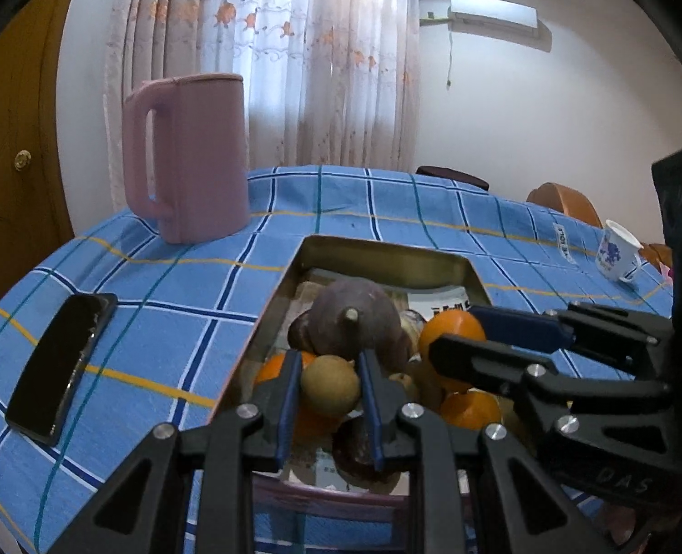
Which object has the greater depth, the point at (280, 373) or the point at (396, 169)? Use a full sentence.
Comparing how far the point at (280, 373) and the point at (396, 169) are from the camera, the farther is the point at (396, 169).
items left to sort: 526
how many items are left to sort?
there are 526 items left to sort.
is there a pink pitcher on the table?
yes, there's a pink pitcher on the table.
What's the distance from my viewpoint to the blue checked cloth located at (165, 305) (metres)? No need to be exact. Use a full sentence.
From where the picture was taken, the blue checked cloth located at (165, 305) is about 0.21 meters away.
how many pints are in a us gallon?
there are 8 pints in a us gallon.
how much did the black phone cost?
can't tell from the photo
The big purple fruit located at (354, 319) or the metal tin located at (386, 255), farther from camera? Use a full sentence.
Comparing how far the big purple fruit located at (354, 319) and the metal tin located at (386, 255) are from the camera, the farther is the metal tin.
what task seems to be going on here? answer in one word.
picking
How far does the camera sit from the small brown fruit located at (330, 385) (metres)? No need to be exact. Use a full sentence.
Along the camera's viewing axis, the small brown fruit located at (330, 385) is 0.10 meters out.
